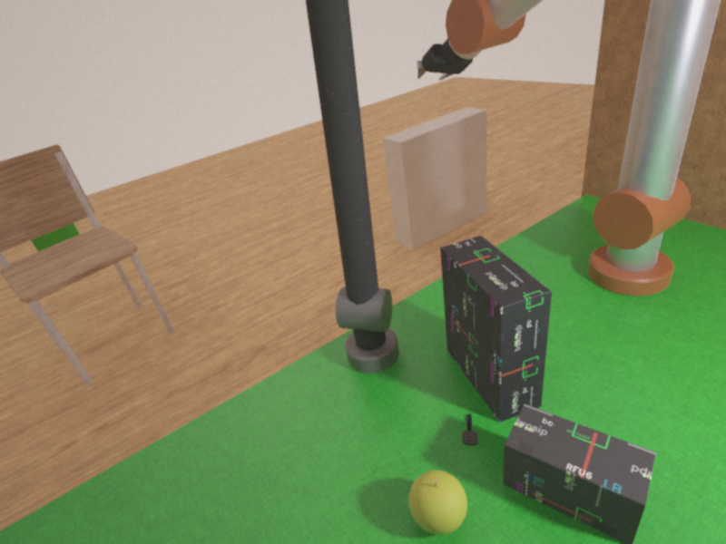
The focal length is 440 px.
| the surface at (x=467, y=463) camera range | 55.6 centimetres |
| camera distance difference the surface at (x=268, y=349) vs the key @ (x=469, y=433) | 127.5 centimetres |
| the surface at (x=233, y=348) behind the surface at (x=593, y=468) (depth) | 145.4 centimetres |
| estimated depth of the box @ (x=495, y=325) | 52.1 centimetres |
